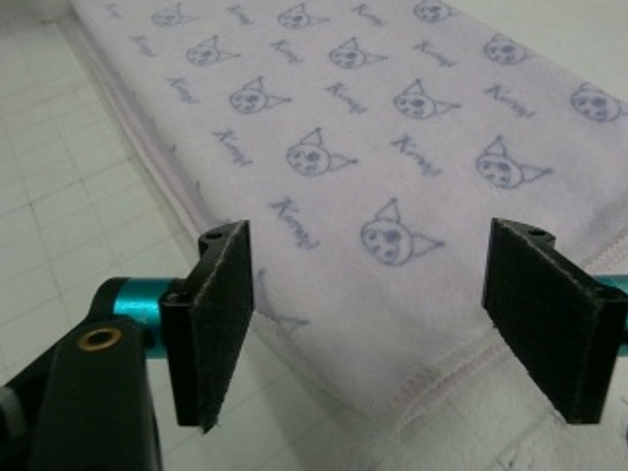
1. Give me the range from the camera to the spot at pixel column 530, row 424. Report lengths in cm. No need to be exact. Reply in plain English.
The spot at pixel column 530, row 424 sits about 13 cm away.
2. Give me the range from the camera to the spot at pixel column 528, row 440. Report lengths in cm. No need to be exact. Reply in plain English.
The spot at pixel column 528, row 440 sits about 13 cm away.
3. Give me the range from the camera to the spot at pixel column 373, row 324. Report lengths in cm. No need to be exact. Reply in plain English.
The spot at pixel column 373, row 324 sits about 14 cm away.
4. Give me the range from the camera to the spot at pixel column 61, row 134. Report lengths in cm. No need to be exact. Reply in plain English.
The spot at pixel column 61, row 134 sits about 23 cm away.
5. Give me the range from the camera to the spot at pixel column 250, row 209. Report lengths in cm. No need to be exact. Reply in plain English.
The spot at pixel column 250, row 209 sits about 17 cm away.
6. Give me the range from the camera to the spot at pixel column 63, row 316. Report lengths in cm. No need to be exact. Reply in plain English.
The spot at pixel column 63, row 316 sits about 16 cm away.
